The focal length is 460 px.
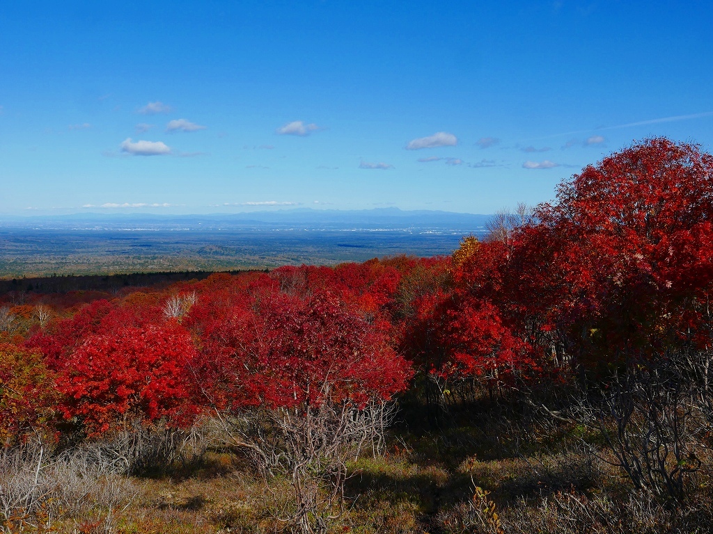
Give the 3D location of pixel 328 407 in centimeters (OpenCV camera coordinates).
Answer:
(-88, 439, 1435)

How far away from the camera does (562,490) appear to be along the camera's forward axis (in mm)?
10188

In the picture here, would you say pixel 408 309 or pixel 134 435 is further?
pixel 408 309

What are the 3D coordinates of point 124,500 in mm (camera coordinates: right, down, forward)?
(-6686, 6726, 13211)

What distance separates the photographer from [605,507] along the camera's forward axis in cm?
748

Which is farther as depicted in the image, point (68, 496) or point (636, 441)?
point (68, 496)

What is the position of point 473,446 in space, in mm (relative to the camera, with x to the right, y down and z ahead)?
(4782, 7379, 18812)

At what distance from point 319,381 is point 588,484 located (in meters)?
6.57

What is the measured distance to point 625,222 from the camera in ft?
57.0

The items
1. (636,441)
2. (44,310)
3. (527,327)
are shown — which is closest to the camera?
(636,441)

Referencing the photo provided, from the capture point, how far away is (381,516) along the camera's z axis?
1277cm

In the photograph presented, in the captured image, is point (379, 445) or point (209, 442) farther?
point (209, 442)

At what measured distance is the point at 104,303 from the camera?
57.7 meters

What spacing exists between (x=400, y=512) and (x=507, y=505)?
11.5ft

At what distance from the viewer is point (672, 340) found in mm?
9141

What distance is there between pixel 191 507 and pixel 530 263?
51.7 feet

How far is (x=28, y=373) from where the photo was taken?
57.4ft

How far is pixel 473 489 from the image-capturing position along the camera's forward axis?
45.0ft

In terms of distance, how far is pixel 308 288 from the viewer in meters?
60.7

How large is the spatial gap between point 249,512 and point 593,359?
11.1 meters

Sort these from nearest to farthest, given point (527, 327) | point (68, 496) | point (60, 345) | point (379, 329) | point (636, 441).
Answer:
1. point (636, 441)
2. point (68, 496)
3. point (527, 327)
4. point (379, 329)
5. point (60, 345)

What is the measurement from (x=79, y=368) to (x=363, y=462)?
12260 millimetres

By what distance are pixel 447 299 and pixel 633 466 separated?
17781 mm
